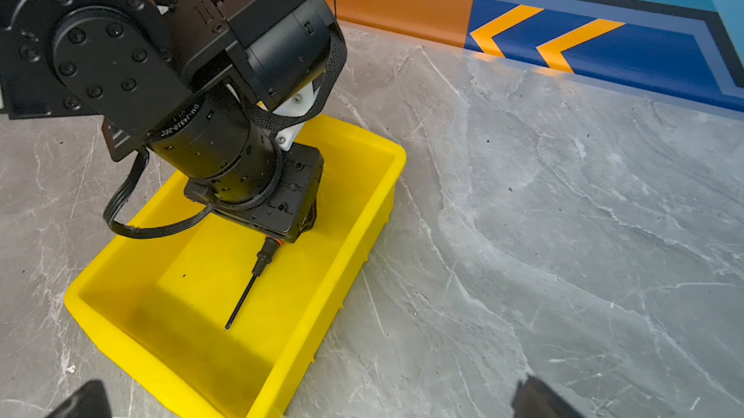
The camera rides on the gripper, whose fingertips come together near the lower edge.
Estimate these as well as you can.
Ignoring left-right and up-down, how far ahead of the fingers along the approach axis is the screwdriver? Use mm. Roughly is fine. Answer in a sentence. Along where the gripper points, the separation between its tips and the screwdriver is 241 millimetres.
Ignoring left-right and up-down, how far ahead of the fingers along the approach axis is the yellow bin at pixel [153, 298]? Use mm. Roughly is fine. Answer in a sentence. Along where the gripper points, the separation between its tips and the yellow bin is 224 millimetres.
what's the side-to-side gap from the fingers to the yellow bin
Use mm. Roughly is fine. Answer in a sentence. I need to move sideways to line up with the yellow bin, and the move is 143 millimetres to the left.
need to line the fingers up with the screwdriver, which way, left or right? Answer in a sentence. To line up with the screwdriver, the gripper must shift left.
